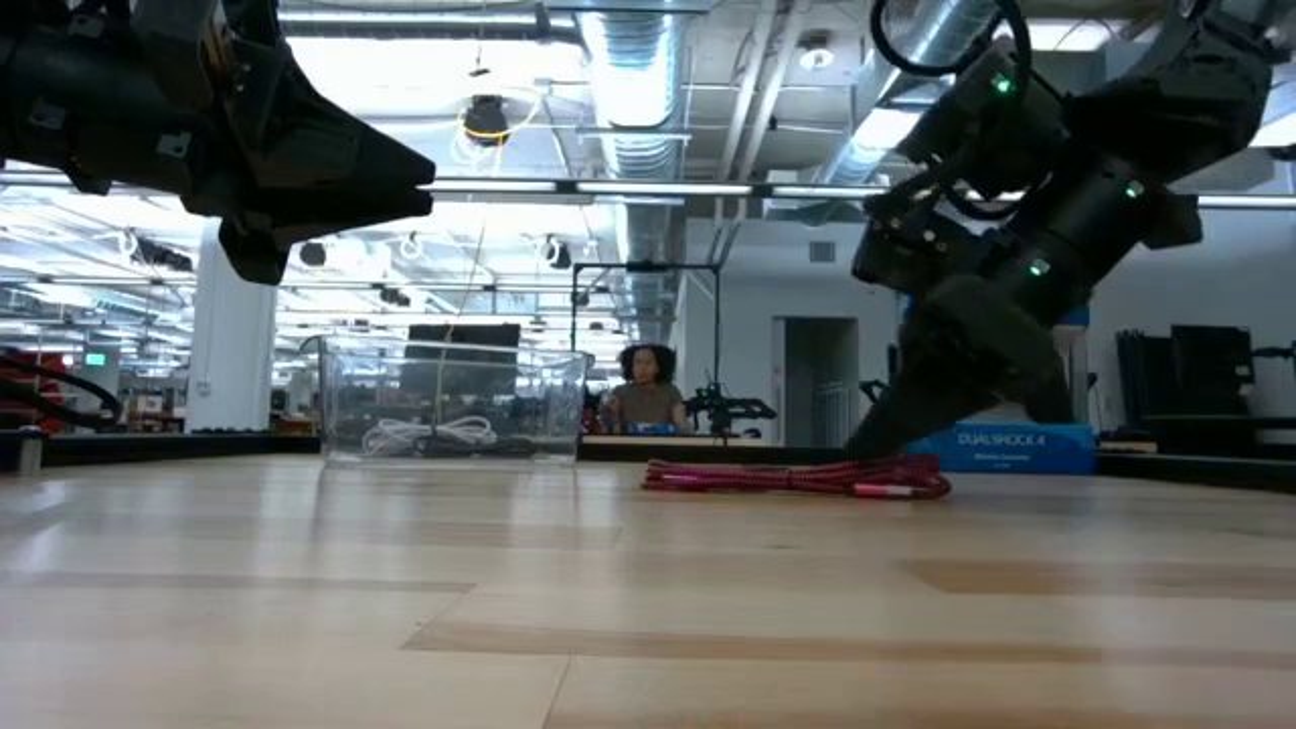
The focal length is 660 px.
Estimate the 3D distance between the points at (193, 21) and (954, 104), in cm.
33.0
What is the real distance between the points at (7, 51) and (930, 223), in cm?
40.3
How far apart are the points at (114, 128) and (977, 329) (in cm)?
36.4
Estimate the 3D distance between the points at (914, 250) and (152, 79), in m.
0.33
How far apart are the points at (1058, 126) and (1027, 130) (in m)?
0.01
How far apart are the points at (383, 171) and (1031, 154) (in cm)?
31.7
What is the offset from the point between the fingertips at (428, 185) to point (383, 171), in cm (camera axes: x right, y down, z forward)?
-1.1, 0.1, -2.8
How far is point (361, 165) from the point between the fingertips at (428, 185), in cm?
3.8
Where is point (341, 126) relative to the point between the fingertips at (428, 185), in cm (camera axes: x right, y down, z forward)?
-2.8, -1.7, -3.3
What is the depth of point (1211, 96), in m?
0.32
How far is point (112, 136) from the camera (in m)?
0.27
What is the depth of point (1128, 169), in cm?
32.9
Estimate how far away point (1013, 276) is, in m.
0.34
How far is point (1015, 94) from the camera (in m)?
0.33
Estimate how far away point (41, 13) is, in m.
0.30
